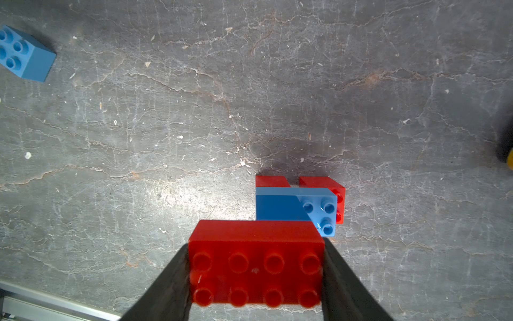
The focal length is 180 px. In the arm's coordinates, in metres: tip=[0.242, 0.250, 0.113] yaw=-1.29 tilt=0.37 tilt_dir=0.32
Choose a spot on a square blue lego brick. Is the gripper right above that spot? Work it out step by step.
Square blue lego brick: pixel (318, 199)
Spot straight below the gripper: (253, 258)
Gap right in the image ~ 0.050 m
Gap up in the image ~ 0.014 m
Image right, in the arm's axes = (cos(yaw), sin(yaw)) = (cos(-1.29), sin(-1.29)) = (0.277, -0.961)
Image up, in the arm's axes = (-sin(yaw), cos(yaw)) = (0.961, 0.277)
Move = gap right * image right + gap up * image up = 0.050 * (0.277, -0.961) + 0.014 * (0.961, 0.277) = (0.027, -0.044) m
New position = tip + move = (0.242, 0.250) + (0.027, -0.044) = (0.269, 0.206) m
Length of the move = sqrt(0.027**2 + (-0.044)**2) = 0.052 m
Lined up (within 0.02 m)? 0.052 >= 0.02, so no
